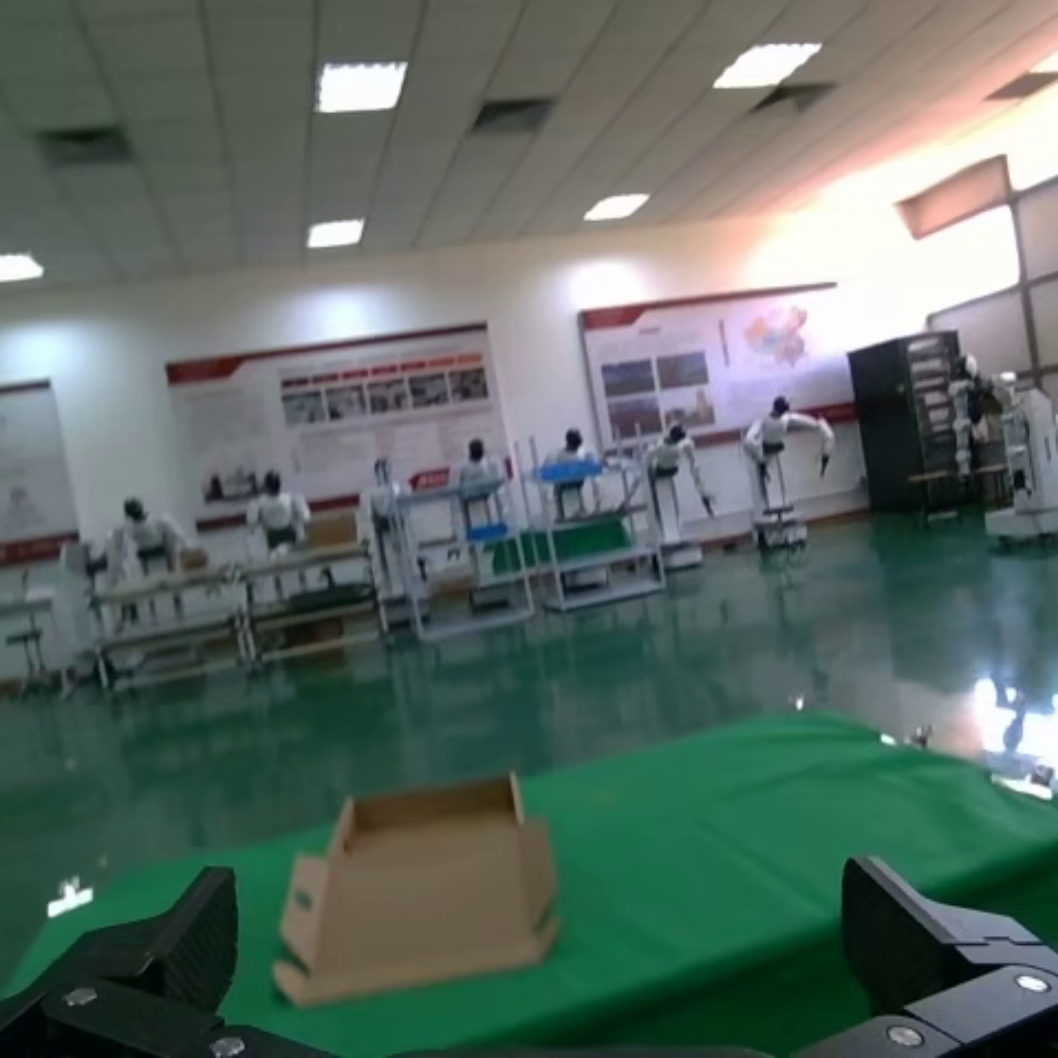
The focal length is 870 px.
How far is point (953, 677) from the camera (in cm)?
409.4
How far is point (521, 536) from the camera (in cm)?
740.3
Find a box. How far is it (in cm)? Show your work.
Position in the image: (430, 891)
Endpoints: (285, 909), (553, 866)
Size in pixels = sqrt((553 - 285)^2 + (909 - 866)^2) = 271 px
Real size: about 29.4 cm
Distance = focal length * real size / size in pixels = 870 * 29.4 / 271 = 94.4 cm
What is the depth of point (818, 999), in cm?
81.0
